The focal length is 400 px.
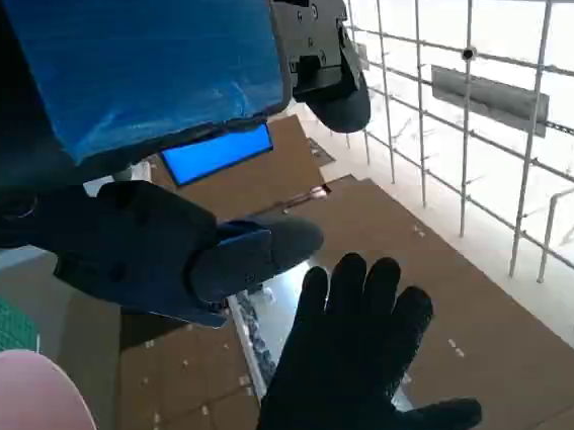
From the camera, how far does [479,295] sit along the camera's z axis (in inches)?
97.85

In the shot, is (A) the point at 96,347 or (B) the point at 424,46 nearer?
(A) the point at 96,347

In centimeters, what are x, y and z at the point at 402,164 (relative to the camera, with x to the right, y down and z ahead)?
(123.3, -53.9, 423.1)

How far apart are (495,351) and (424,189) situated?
2.02 m

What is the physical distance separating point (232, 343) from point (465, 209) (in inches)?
91.90

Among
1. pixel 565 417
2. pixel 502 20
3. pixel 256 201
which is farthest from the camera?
pixel 256 201

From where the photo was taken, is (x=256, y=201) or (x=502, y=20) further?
(x=256, y=201)

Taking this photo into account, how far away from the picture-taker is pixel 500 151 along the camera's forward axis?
3.06m

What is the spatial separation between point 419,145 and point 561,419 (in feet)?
8.77

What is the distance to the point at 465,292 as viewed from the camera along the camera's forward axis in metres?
2.53

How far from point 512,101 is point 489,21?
574 millimetres

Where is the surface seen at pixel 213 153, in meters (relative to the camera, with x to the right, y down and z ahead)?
(-0.267, -0.223, 1.444)

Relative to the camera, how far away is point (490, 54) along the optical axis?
2.80 meters

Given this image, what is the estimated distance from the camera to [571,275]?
2703mm

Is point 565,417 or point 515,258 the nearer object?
point 565,417

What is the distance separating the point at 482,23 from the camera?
2782 mm

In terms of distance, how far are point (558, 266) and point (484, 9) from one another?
6.187ft

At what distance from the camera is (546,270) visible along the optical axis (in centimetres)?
281.1

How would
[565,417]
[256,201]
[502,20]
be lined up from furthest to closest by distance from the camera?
[256,201]
[502,20]
[565,417]

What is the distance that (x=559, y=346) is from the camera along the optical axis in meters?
2.10

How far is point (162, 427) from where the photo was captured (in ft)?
6.61

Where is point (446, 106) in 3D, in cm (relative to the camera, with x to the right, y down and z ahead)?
(139.0, -94.0, 342.8)

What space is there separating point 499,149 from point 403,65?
128.9 centimetres
